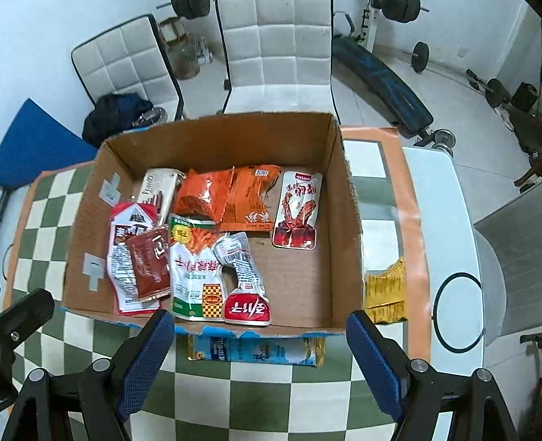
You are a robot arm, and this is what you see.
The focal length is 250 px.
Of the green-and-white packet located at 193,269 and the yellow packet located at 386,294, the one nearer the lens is the yellow packet.
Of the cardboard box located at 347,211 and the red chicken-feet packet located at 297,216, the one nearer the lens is the cardboard box.
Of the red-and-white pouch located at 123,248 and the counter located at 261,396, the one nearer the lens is the counter.
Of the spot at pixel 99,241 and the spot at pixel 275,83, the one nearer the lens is the spot at pixel 99,241.
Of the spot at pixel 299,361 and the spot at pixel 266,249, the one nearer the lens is the spot at pixel 299,361.
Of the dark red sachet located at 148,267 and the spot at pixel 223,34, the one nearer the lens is the dark red sachet located at 148,267.
